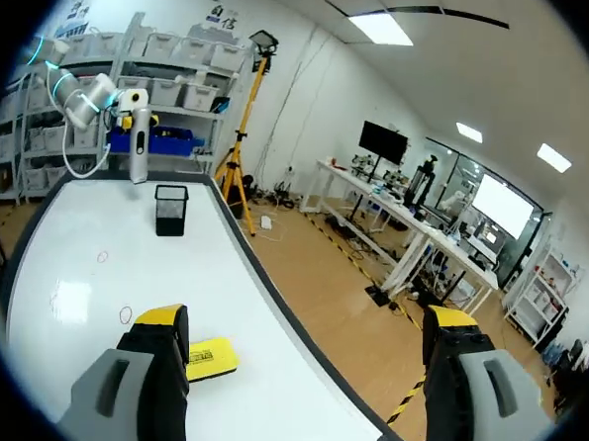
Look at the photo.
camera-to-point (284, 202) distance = 9.3 ft
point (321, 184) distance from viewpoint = 11.3 ft
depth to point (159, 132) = 4.8 ft
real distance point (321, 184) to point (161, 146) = 8.4 ft
